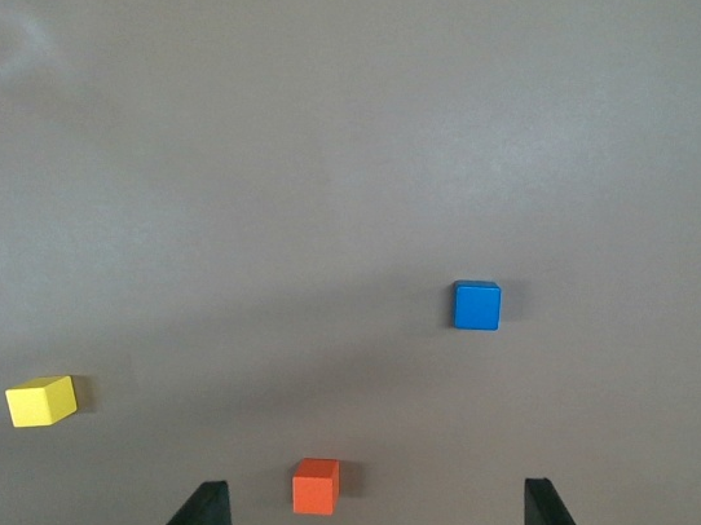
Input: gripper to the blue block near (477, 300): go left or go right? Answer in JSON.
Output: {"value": "right"}
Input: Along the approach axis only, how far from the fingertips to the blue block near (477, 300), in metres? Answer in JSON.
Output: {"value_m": 0.402}
